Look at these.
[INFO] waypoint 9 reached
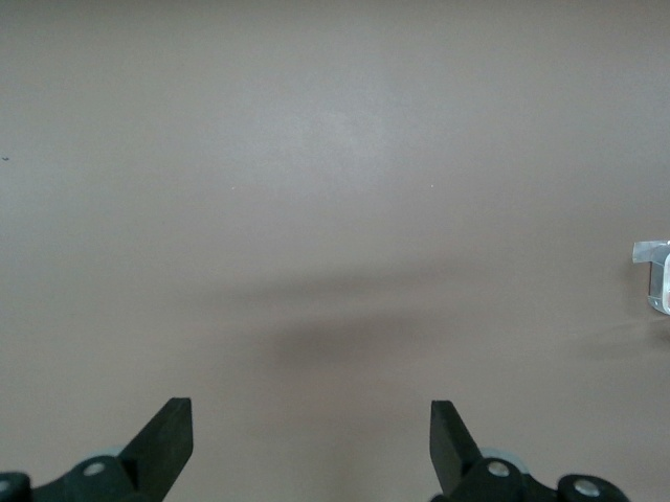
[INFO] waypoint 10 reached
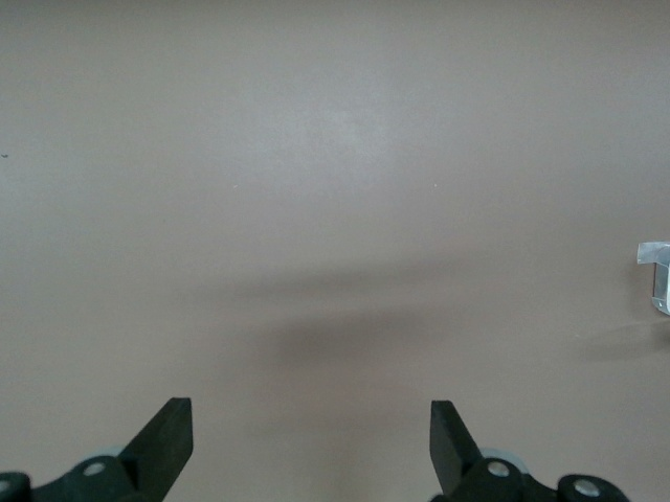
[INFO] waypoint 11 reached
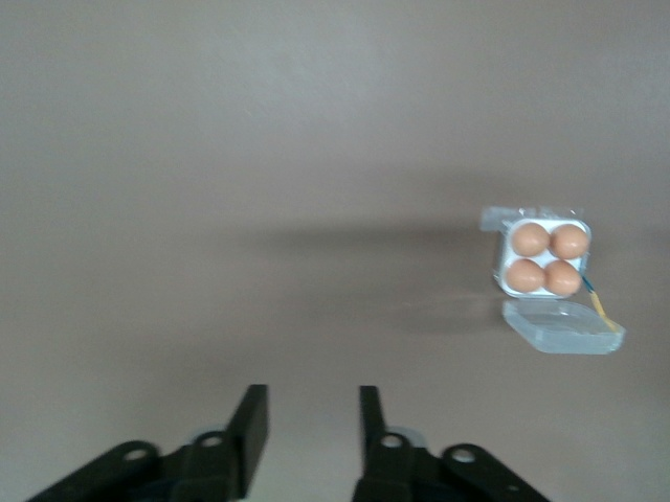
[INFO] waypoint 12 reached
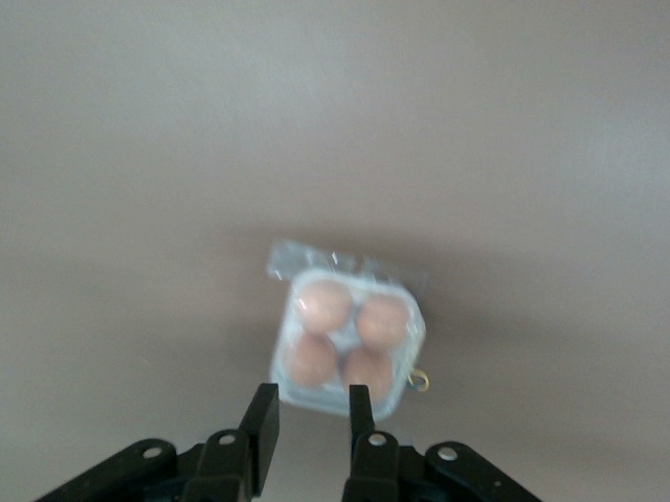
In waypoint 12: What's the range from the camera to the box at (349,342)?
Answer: The camera is 32 cm from the box at (349,342).
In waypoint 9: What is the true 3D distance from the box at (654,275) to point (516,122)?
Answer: 30 cm
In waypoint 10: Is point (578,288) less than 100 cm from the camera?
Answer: yes
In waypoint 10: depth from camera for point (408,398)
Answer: The depth is 61 cm.
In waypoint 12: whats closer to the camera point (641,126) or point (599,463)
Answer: Looks like point (641,126).
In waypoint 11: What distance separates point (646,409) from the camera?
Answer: Roughly 60 cm from the viewpoint.
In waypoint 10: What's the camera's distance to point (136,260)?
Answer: It's about 57 cm away.
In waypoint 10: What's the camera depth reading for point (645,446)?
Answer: That's 62 cm.
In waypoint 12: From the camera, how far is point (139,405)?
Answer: Maybe 36 cm.
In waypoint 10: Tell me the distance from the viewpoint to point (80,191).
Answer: Depth: 56 cm.
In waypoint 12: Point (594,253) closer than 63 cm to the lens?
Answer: yes
